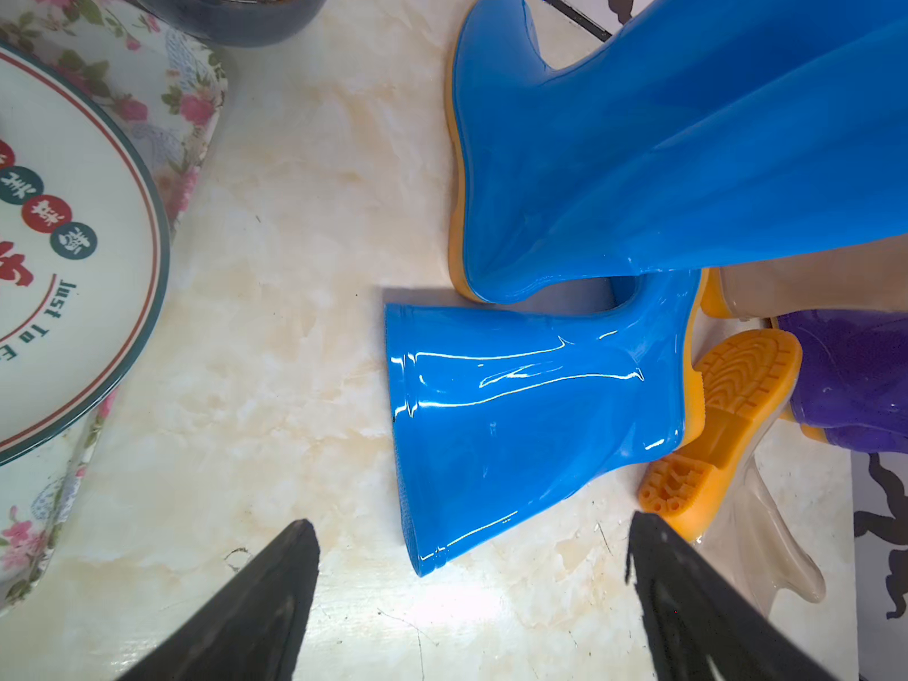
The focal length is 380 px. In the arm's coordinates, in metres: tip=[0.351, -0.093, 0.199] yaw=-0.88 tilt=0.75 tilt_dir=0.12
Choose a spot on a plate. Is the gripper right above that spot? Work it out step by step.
Plate: pixel (46, 232)
Going straight down, the gripper lands at: (345, 444)
Error right in the image ≈ -0.153 m
Error up in the image ≈ 0.108 m
Image right, in the arm's axes = (cos(yaw), sin(yaw)) = (cos(-0.88), sin(-0.88)) = (0.637, -0.771)
Image up, in the arm's axes = (-sin(yaw), cos(yaw)) = (0.771, 0.637)
Move = error right × image right + error up × image up = -0.153 × (0.637, -0.771) + 0.108 × (0.771, 0.637) = (-0.014, 0.187) m
New position = tip + move = (0.351, -0.093) + (-0.014, 0.187) = (0.337, 0.094) m
Length of the move = √((-0.014)² + 0.187²) = 0.188 m
Lined up (within 0.02 m)? 0.188 ≥ 0.02, so no
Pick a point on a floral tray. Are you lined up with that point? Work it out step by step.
Floral tray: pixel (148, 72)
Going straight down, the gripper lands at: (345, 444)
Error right in the image ≈ -0.121 m
Error up in the image ≈ 0.205 m
Image right, in the arm's axes = (cos(yaw), sin(yaw)) = (cos(-0.88), sin(-0.88)) = (0.637, -0.771)
Image up, in the arm's axes = (-sin(yaw), cos(yaw)) = (0.771, 0.637)
Move = error right × image right + error up × image up = -0.121 × (0.637, -0.771) + 0.205 × (0.771, 0.637) = (0.081, 0.224) m
New position = tip + move = (0.351, -0.093) + (0.081, 0.224) = (0.432, 0.131) m
Length of the move = √(0.081² + 0.224²) = 0.238 m
Lined up (within 0.02 m)? 0.238 ≥ 0.02, so no
